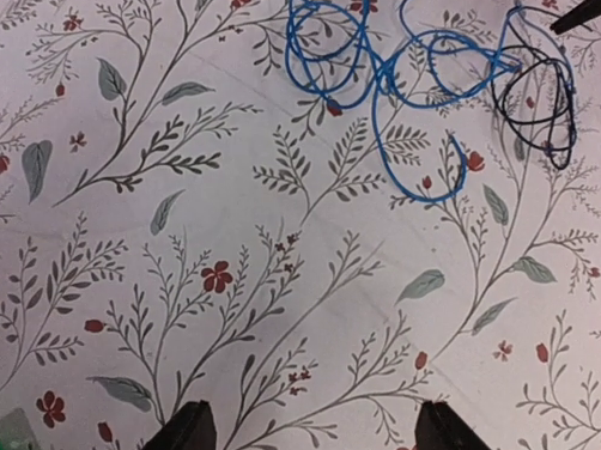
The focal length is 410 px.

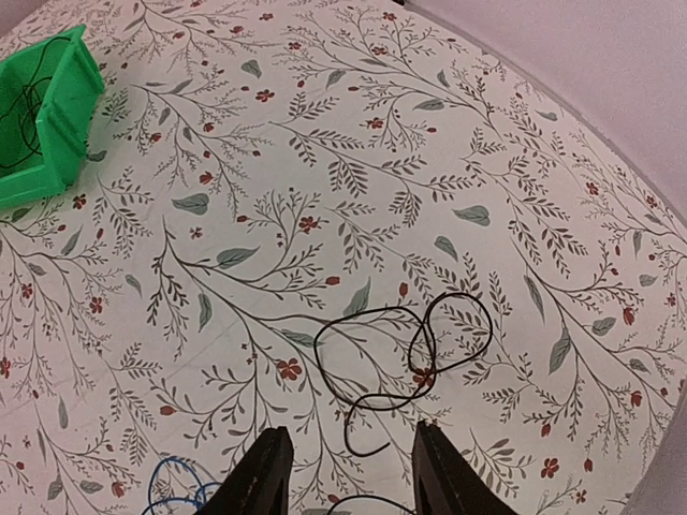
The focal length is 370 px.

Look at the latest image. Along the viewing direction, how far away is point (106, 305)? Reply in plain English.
I'd estimate 24.2 cm.
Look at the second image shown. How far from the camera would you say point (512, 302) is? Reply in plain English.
Somewhere near 25.7 cm.
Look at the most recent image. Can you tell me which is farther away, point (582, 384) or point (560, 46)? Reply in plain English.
That would be point (560, 46).
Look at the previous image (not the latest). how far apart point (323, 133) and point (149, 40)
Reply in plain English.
Roughly 11.4 cm in a straight line.
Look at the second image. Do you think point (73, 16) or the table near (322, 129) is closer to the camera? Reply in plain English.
The table near (322, 129) is closest.
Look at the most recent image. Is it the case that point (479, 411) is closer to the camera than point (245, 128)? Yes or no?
Yes.
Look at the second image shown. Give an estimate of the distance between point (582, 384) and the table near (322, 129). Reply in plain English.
That's roughly 30.3 cm.
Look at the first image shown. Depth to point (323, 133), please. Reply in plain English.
Roughly 19.8 cm.
